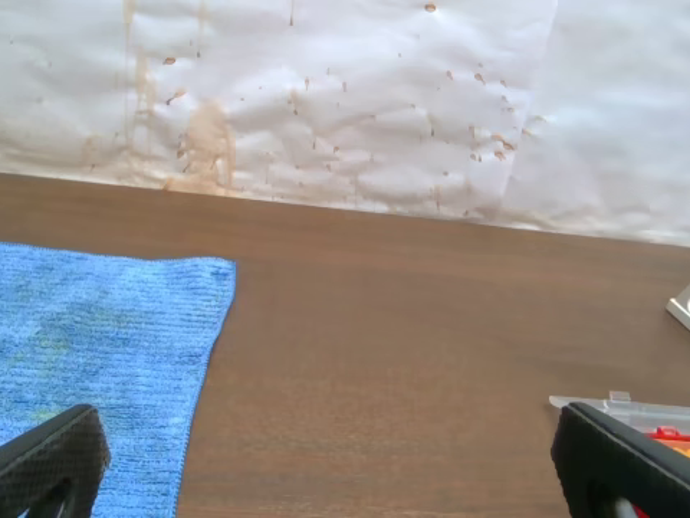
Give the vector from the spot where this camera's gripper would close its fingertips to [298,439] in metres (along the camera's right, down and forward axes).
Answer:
(-0.025, 0.079, 0.200)

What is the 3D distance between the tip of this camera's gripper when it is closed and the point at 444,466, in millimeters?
233

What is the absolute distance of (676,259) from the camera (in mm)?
638

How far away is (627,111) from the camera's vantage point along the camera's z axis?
59.9cm

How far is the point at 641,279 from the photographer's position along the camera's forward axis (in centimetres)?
57.1

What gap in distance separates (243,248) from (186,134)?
18.5 centimetres

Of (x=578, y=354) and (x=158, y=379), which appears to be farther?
(x=578, y=354)

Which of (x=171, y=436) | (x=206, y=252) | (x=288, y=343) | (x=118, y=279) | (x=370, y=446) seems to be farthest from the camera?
(x=206, y=252)

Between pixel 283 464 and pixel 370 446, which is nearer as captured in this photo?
pixel 283 464

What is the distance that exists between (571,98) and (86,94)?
1.930 feet

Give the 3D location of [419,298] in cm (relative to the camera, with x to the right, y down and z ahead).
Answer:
(7.2, 3.9, 46.3)

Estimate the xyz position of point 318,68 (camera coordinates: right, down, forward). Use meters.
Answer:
(-0.032, -0.224, 0.548)

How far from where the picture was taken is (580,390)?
38.1 cm

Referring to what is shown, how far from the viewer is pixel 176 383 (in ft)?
1.032

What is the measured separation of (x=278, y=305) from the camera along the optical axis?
41.7cm

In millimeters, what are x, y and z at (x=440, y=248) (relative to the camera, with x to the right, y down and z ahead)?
(114, -13, 567)

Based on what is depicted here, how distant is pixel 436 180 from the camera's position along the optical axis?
0.620m

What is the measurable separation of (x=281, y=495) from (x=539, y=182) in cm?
52.9

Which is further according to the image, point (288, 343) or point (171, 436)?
point (288, 343)

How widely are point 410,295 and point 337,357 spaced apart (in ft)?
0.415

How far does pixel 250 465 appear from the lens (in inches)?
10.76

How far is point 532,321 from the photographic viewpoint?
1.508 feet

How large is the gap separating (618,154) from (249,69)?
19.00 inches

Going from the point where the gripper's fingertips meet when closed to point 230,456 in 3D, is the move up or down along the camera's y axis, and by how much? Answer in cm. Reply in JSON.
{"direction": "down", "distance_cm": 8.3}

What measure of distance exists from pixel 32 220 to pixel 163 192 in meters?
0.157

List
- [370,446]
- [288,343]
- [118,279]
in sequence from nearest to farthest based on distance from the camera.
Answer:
[370,446] < [288,343] < [118,279]

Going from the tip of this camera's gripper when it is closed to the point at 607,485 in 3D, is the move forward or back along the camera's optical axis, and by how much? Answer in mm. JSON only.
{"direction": "back", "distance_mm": 20}
